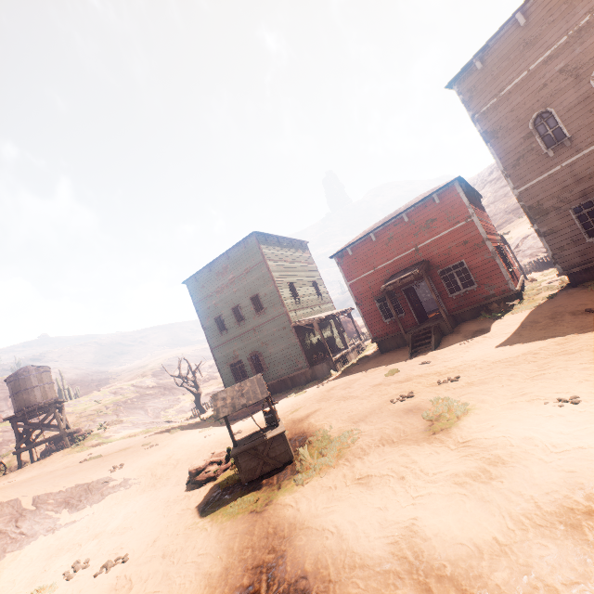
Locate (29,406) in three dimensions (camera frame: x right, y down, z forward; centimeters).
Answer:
(-1844, 757, 2045)

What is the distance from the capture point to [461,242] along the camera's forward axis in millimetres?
15148

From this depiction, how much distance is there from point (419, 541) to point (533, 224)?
1441 cm

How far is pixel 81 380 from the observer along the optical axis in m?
62.8

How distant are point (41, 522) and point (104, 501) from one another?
1.82 m

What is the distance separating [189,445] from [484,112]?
2053 cm

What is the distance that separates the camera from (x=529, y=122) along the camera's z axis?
12266 millimetres

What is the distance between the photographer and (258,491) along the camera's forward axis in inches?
270

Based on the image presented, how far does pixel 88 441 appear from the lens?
2209 cm

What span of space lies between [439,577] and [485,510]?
1.04 meters

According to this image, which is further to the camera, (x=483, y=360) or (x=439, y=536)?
(x=483, y=360)

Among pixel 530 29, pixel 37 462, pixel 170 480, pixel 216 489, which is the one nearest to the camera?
pixel 216 489

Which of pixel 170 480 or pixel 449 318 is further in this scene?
pixel 449 318

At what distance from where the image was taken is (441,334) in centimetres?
1458

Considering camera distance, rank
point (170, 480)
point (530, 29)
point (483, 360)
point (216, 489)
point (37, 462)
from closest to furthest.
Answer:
point (216, 489) → point (483, 360) → point (170, 480) → point (530, 29) → point (37, 462)

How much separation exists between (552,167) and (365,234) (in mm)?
8767

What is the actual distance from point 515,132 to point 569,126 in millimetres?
1817

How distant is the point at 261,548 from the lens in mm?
4773

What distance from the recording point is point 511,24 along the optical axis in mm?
11938

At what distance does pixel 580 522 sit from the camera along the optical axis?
296 cm

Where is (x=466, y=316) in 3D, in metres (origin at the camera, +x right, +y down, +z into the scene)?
(8.89, 1.05, 15.59)

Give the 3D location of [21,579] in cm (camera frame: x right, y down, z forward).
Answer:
(-706, 725, 762)

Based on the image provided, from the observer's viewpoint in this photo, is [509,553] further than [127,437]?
No
